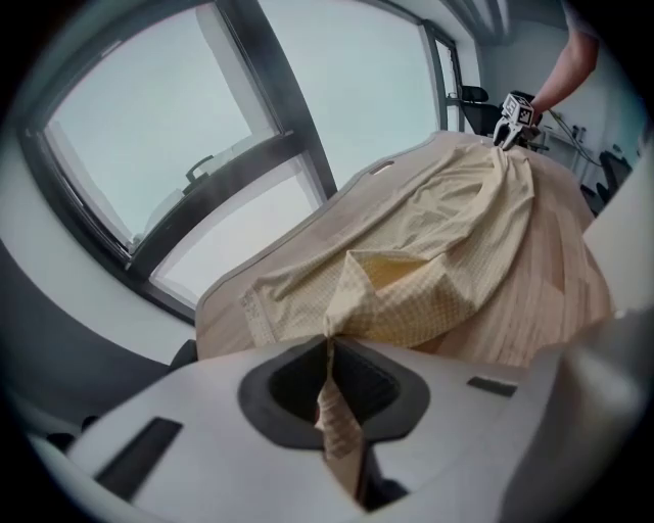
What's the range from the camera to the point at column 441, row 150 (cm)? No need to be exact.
43 cm
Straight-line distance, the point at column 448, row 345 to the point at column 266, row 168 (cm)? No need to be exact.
72 cm
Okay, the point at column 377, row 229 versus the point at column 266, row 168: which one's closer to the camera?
the point at column 377, row 229
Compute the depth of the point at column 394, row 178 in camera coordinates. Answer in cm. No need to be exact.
38 cm
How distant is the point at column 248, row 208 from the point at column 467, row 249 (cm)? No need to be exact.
73 cm
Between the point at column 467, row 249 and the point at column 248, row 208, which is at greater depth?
the point at column 248, row 208
